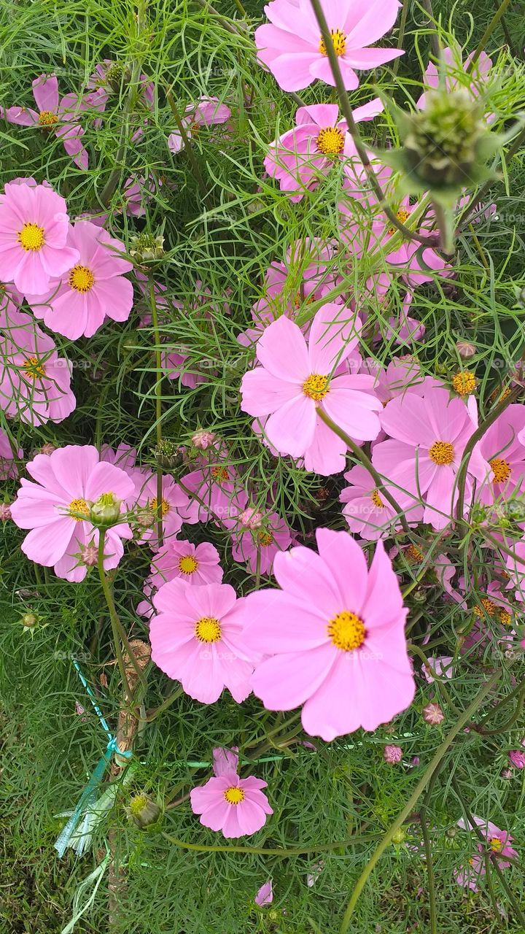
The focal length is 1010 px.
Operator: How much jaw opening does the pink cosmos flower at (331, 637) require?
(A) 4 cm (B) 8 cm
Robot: B
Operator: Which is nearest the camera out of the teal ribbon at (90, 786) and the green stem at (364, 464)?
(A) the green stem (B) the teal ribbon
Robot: A
